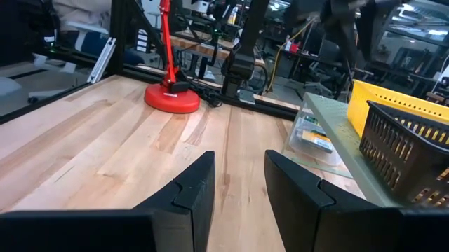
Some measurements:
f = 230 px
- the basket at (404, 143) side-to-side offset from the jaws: Right 126 millimeters
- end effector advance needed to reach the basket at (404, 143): 59 millimeters
